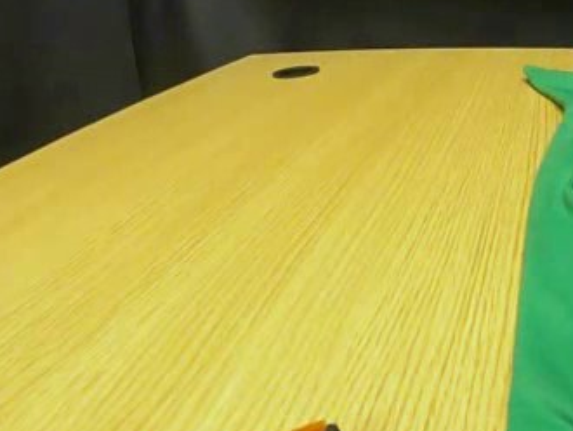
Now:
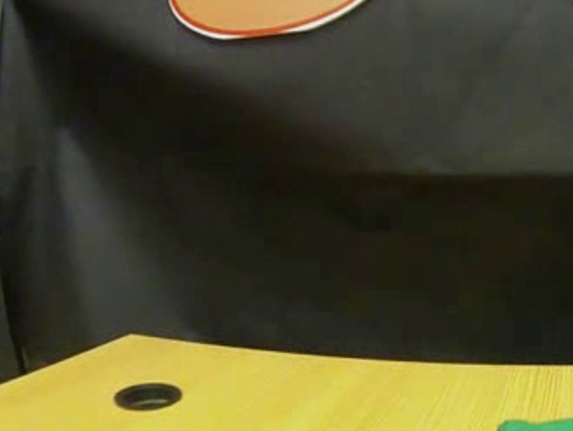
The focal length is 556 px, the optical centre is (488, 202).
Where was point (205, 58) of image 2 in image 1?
out of view
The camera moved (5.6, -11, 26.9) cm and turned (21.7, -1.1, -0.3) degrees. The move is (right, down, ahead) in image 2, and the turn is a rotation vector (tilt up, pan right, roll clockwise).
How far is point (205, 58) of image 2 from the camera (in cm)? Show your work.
Same point in image 1: out of view, so can't triangulate
Estimated depth ≈ 51.7 cm
